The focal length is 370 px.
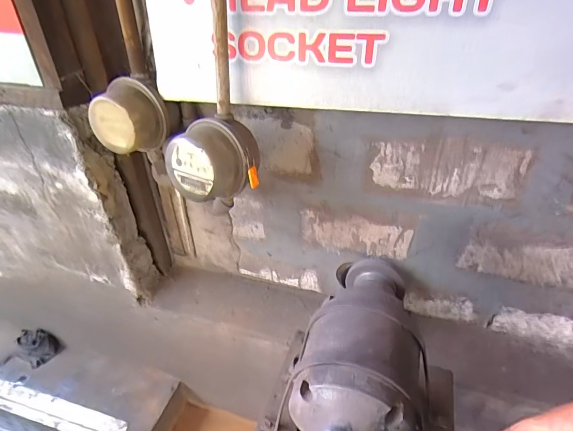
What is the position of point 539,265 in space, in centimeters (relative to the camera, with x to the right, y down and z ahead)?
(61.2, 12.1, 90.4)

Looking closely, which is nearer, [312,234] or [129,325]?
[312,234]

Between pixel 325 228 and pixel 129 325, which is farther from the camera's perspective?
pixel 129 325

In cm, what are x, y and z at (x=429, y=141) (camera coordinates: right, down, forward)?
(31.1, -16.0, 81.1)

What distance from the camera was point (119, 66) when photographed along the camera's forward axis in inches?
37.93

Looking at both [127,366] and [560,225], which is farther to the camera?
[127,366]

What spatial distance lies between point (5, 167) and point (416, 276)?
3.789 ft

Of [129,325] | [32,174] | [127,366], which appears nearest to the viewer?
[32,174]

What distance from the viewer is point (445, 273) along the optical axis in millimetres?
992

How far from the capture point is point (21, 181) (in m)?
1.022

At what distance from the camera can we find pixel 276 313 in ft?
3.724

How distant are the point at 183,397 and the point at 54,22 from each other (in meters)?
1.250

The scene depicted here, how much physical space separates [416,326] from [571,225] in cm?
45.1

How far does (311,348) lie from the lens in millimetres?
511

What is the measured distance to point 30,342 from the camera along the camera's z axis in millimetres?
1473

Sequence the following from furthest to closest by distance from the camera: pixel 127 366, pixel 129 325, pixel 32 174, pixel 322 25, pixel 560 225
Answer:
pixel 127 366 → pixel 129 325 → pixel 32 174 → pixel 560 225 → pixel 322 25

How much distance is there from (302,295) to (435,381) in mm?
553

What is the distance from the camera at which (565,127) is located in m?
0.687

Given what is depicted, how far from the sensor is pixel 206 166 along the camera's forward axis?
28.72 inches

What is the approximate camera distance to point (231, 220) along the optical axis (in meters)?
1.120

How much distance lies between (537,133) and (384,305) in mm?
482

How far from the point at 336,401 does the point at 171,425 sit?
3.695 feet

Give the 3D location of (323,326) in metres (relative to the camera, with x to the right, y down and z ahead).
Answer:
(0.052, 0.157, 0.529)
